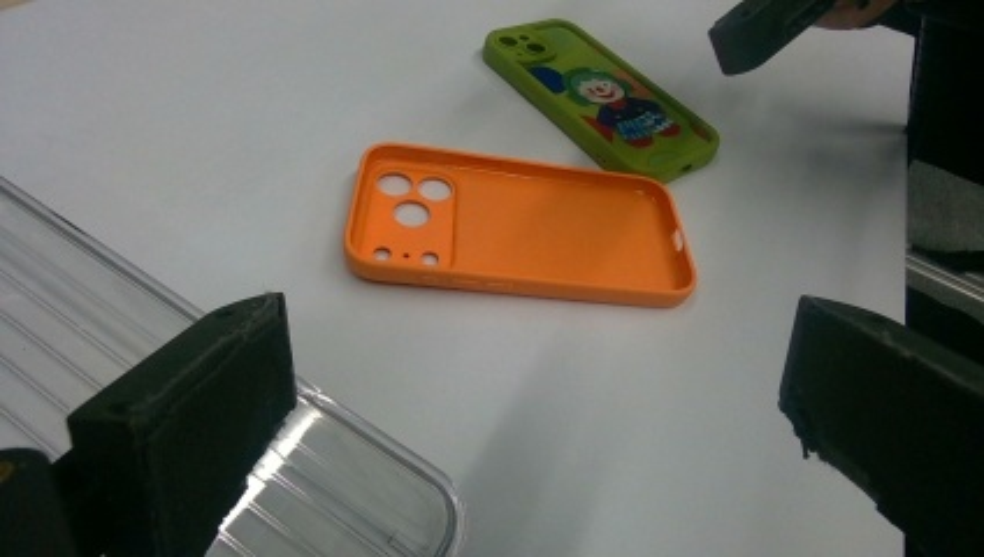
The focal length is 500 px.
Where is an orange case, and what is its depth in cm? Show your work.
Pixel: (469, 221)
Opposite edges: (350, 209), (683, 240)
Apparent span = √((683 - 350)² + (240 - 209)²) = 334 px
Physical span ≈ 15.5 cm
Depth = focal length × physical span / apparent span = 500 × 15.5 / 334 = 23.2 cm
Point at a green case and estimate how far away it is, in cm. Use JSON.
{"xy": [644, 135], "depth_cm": 27.6}
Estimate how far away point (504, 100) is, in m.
0.298
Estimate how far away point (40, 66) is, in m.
0.259
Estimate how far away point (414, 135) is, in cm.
26.7
